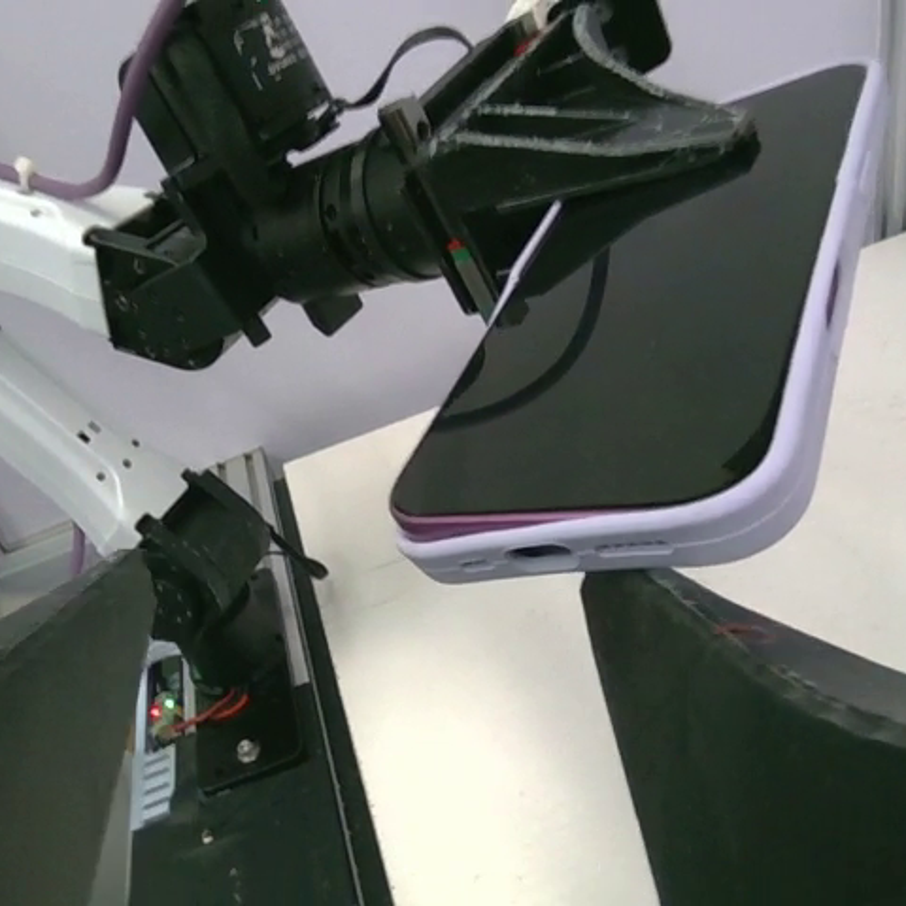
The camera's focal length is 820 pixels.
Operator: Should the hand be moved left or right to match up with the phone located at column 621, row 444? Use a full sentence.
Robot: The side of the gripper that the phone located at column 621, row 444 is on is the right.
